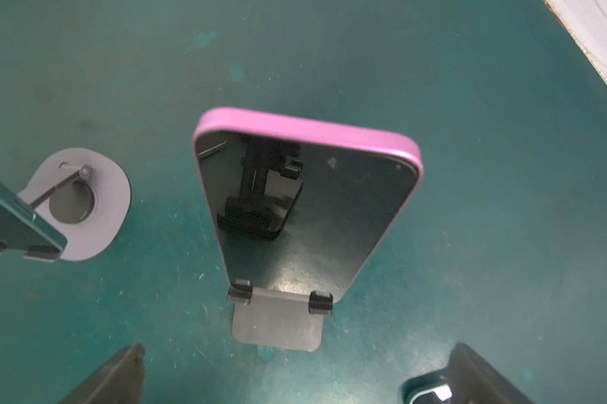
1. Determine whether the lips near <319, 302> lies to the right or left of the gripper in image coordinates. Answer in JSON.
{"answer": "right"}
2. Ignoring horizontal offset, is the pink-edged phone near <308, 205> down or up from the lips near <319, 302> in the frame? Answer in JSON.
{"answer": "up"}
3. Tell me whether the pink-edged phone near <308, 205> has to head closer to the camera or farther from the camera to reach the lips near <319, 302>. Answer in JSON.
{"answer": "farther"}
